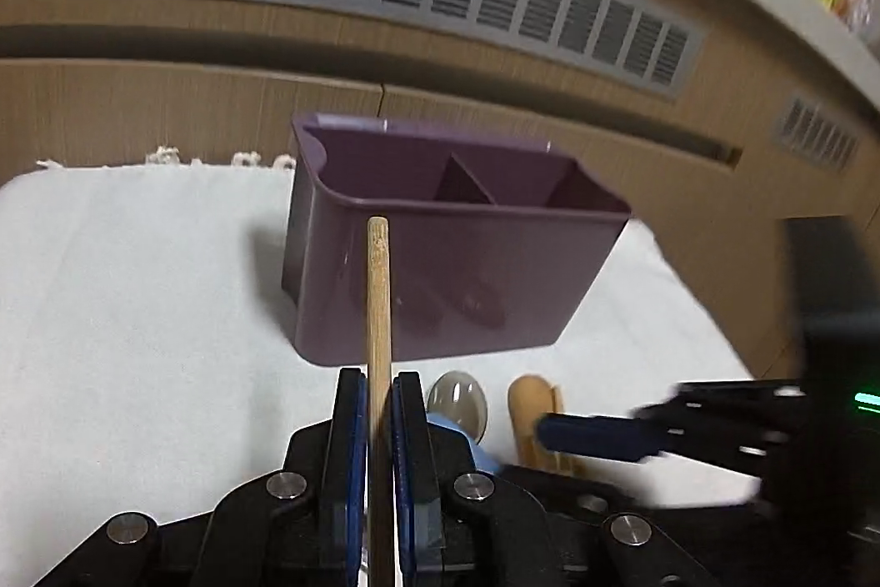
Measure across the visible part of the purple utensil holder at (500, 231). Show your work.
Physical span ≈ 12.9 cm
Edges: (448, 356), (464, 132)
Apparent span = √((464 - 448)² + (356 - 132)²) = 225 px
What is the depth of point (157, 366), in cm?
23.5
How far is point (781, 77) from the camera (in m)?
0.423
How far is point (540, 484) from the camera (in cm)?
16.4
